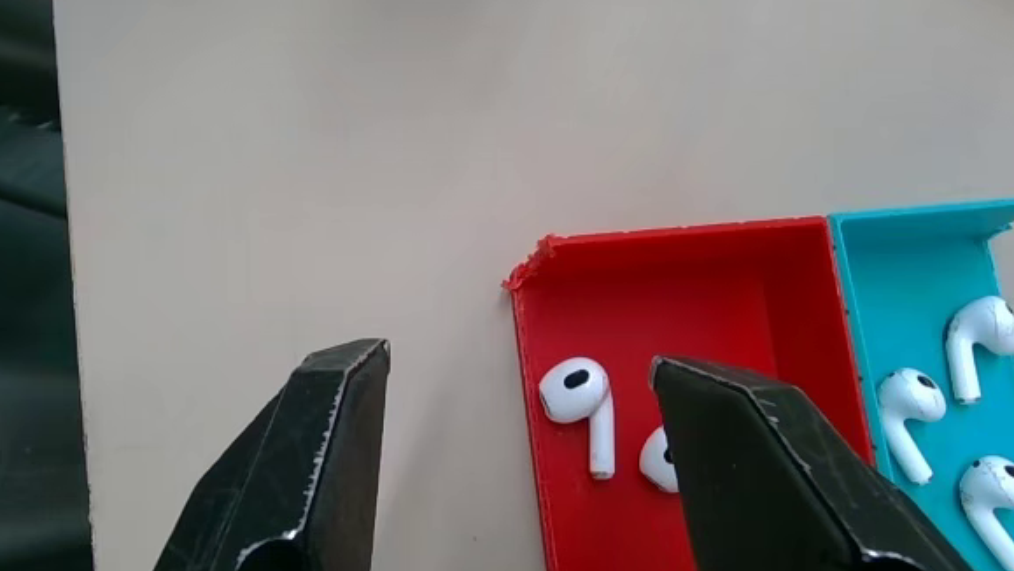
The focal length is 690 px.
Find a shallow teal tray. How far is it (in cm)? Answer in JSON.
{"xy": [913, 263], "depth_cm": 18.7}
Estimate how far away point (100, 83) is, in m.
0.17
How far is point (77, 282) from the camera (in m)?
0.16
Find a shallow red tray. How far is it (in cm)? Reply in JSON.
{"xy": [746, 293], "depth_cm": 18.1}
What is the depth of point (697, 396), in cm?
9.0
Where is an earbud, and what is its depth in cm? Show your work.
Position in the image: (986, 323)
Edge pixels: (951, 378), (1006, 305)
Apparent size = sqrt((1006 - 951)**2 + (378 - 305)**2) = 91 px
Physical size ~ 2.3 cm
Distance from the camera = focal length * physical size / apparent size = 690 * 2.3 / 91 = 17.4 cm
